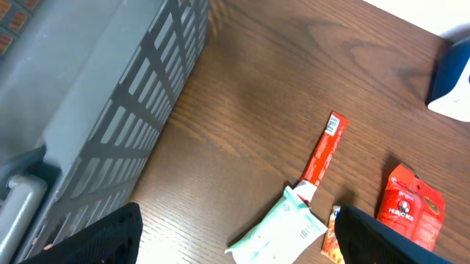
**What's the z-distance of the package at (330, 249) from the camera in cm? A rough figure will do.**
34

**Tell me the gap between the fingertips and the red pouch at (413, 204). [cm] A rough figure will do.**
36

**Give me the in-plane correction for aiming the gripper at the package at (330, 249). [cm] A rough figure will do.**
14 to the right; 23 down

